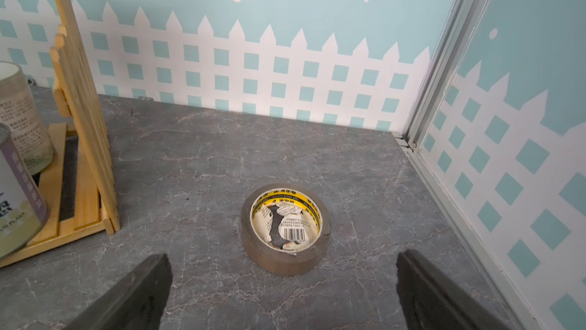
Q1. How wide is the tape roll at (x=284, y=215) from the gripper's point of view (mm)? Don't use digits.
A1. ninety-four millimetres

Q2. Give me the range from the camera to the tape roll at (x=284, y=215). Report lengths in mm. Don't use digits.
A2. two hundred seventy-four millimetres

